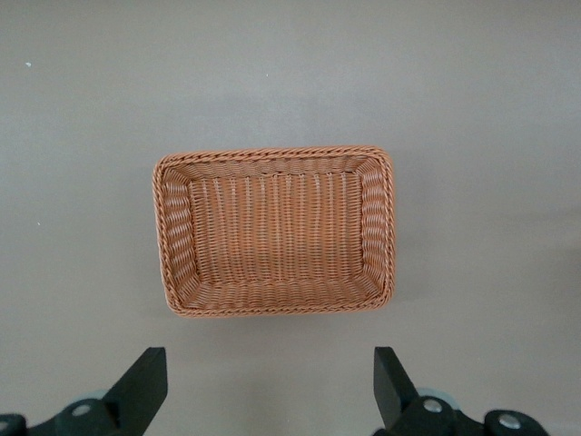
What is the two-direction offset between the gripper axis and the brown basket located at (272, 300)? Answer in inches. left by 0.9 inches, down by 3.6 inches
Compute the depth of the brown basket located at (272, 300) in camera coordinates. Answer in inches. 21.4 inches
